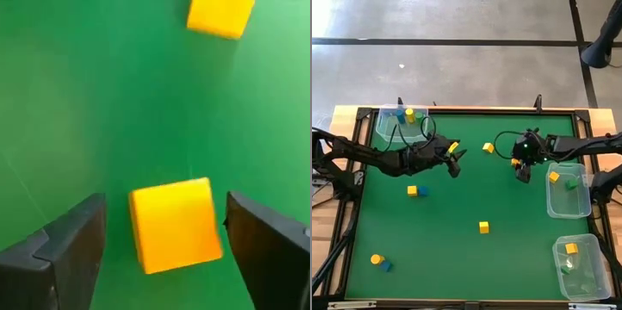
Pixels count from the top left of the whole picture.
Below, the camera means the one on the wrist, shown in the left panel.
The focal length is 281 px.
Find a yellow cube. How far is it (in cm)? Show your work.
Pixel: (176, 225)
Endpoints: (167, 183), (182, 267)
Apparent span = sqrt((182 - 167)**2 + (267 - 183)**2) = 85 px
Real span ~ 3.2 cm
Distance = focal length * real span / apparent span = 281 * 3.2 / 85 = 10.6 cm
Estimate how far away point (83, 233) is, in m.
0.075
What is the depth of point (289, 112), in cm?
14.4
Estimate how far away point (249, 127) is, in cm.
14.0
